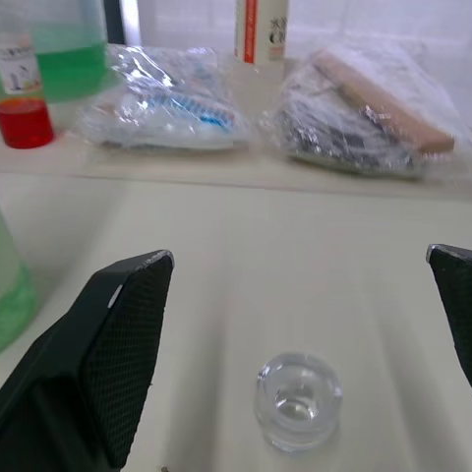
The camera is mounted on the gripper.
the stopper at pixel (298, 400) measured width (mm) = 33
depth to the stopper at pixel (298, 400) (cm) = 14.7
